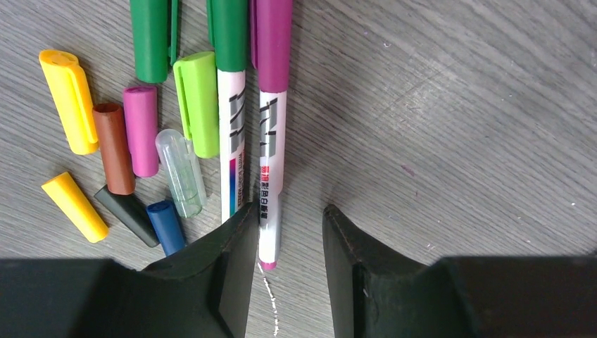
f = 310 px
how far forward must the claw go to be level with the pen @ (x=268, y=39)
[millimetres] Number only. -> 14
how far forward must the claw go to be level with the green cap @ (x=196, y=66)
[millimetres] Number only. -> 14
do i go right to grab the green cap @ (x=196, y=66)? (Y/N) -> N
